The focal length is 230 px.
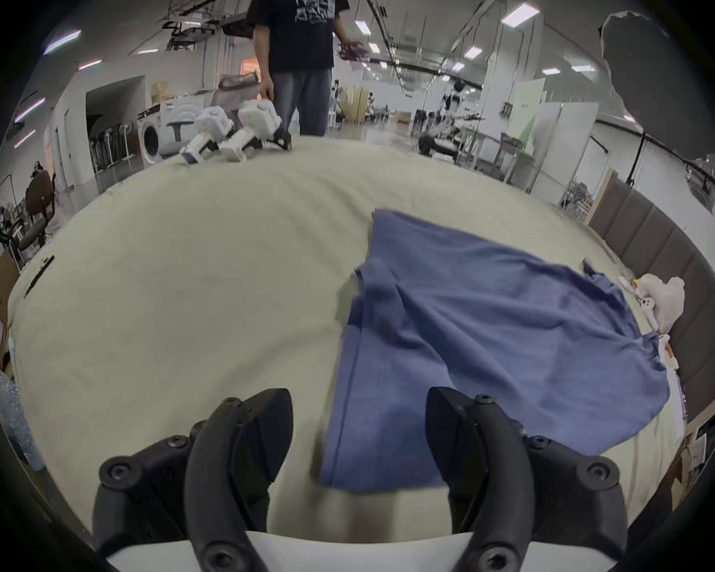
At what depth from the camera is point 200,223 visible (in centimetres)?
25.0

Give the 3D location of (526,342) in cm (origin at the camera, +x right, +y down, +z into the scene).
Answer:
(16.4, 5.4, 17.4)

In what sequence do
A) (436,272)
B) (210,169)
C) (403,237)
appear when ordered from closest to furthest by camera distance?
(436,272), (403,237), (210,169)

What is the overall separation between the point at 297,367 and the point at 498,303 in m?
0.19

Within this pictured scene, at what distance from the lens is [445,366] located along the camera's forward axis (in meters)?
0.15

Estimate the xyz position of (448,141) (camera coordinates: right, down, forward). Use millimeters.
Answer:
(1540, -2492, 3137)

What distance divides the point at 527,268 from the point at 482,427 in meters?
0.29

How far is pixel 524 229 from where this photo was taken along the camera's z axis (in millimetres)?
406

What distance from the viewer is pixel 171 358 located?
0.12m

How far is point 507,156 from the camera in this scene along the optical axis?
10.001ft

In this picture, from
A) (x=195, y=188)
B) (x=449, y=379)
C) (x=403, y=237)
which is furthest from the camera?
(x=195, y=188)

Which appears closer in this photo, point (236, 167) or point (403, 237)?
point (403, 237)

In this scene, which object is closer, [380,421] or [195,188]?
[380,421]

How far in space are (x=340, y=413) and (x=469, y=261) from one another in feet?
0.74

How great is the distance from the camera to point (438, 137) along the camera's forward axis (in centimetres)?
312.8

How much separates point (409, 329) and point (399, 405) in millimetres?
60

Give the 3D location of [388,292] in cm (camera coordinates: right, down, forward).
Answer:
(2.4, 0.5, 17.3)

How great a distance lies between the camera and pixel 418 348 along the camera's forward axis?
155 mm

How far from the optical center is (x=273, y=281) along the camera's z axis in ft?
0.63

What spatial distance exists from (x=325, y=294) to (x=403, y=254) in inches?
3.99

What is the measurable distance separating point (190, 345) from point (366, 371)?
12.9cm

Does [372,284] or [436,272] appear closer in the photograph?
[372,284]

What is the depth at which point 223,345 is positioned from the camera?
138 mm
